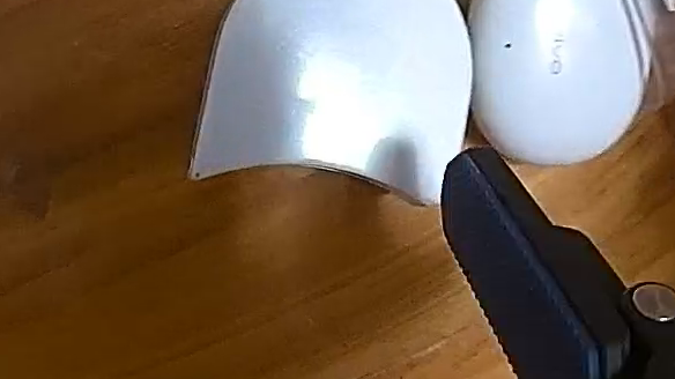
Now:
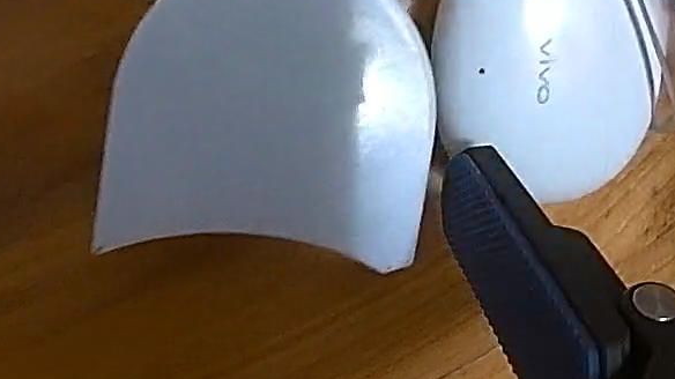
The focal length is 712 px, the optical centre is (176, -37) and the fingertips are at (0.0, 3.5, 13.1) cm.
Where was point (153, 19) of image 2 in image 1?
out of view
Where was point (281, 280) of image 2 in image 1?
[331, 228]
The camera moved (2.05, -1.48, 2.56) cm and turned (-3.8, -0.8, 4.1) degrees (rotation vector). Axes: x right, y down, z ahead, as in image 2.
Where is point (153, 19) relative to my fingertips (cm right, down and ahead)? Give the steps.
In image 1: out of view, so can't triangulate
Estimated depth ~ 11.2 cm
Right of the camera = (x - centre x) * depth / focal length = (153 - 176) * 11.2 / 712 = -0.4 cm
Down from the camera = (y - centre y) * depth / focal length = (19 - (-37)) * 11.2 / 712 = 0.9 cm
Offset = (right, down, depth) - fingertips = (-0.4, 0.9, 11.2) - (0.0, 3.5, 13.1) = (-0.4, -2.6, -1.9) cm
Between the fingers? no
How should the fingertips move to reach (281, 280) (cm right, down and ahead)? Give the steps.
In image 1: (331, 228)
Lens distortion: large, but it mostly cancels out here
With the camera's turn undone = (331, 228) rotated by (3.8, 0.8, -4.1) degrees = (355, 164)
Parallax in y = 164 - 280 = -116 px
Pixels from centre = 164 - (-37) = 201 px
Depth = (focal length * move down - pixels from centre * move ahead) / parallax = (712 * (-1.48) - 201 * 2.56) / (-116) = (-1053.76 - 514.56) / (-116) = -1568.32 / (-116) = 13.5 cm
Right of the camera ~ 2.1 cm
Down from the camera ~ 6.5 cm
Offset = (right, down, depth) - fingertips = (2.1, 6.5, 13.5) - (0.0, 3.5, 13.1) = (2.1, 3.0, 0.4) cm
Between the fingers? no
